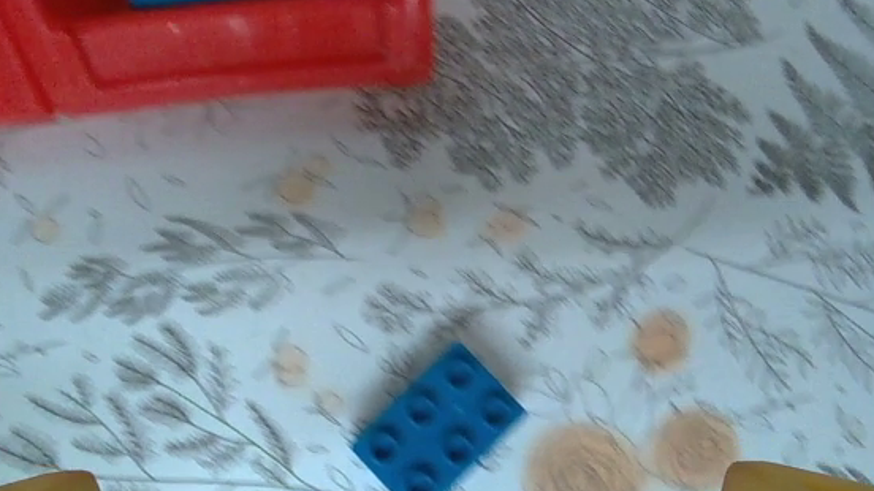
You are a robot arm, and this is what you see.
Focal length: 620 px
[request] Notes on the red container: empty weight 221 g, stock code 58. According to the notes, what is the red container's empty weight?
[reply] 221 g
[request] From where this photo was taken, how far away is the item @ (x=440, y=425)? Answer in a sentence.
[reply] I'd say 0.192 metres.
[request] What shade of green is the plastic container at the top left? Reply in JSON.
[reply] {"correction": "The plastic container at the top left is not green", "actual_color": "red"}
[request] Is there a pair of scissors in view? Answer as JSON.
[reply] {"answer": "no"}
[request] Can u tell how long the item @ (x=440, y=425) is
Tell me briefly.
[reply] 0.047 metres.
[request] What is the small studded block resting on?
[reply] It is resting on a pale surface printed with leaves and branches.
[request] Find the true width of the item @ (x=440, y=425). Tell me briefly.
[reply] Probably around 0.031 metres.
